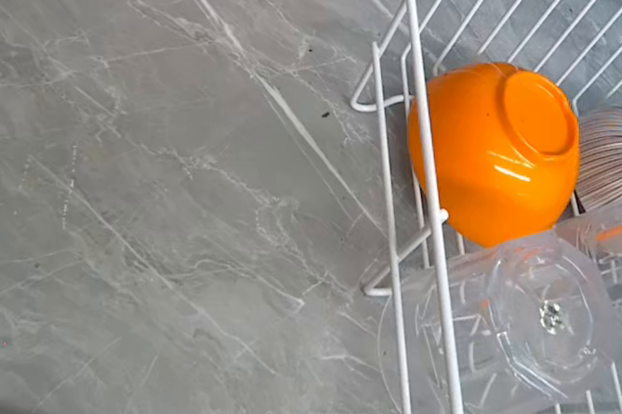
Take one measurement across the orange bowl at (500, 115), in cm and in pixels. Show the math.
Actual size ≈ 8.5 cm
Opposite edges: (435, 161), (577, 143)
Size in the image = √((577 - 435)² + (161 - 143)²) = 143 px
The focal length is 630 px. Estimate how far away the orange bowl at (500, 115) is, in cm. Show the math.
Depth = focal length × actual size / size in the image = 630 × 8.5 / 143 = 37.4 cm
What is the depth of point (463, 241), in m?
0.390
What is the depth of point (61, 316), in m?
0.278
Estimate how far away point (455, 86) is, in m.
0.370
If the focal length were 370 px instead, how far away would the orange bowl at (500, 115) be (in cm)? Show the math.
Depth = focal length × actual size / size in the image = 370 × 8.5 / 143 = 22.0 cm
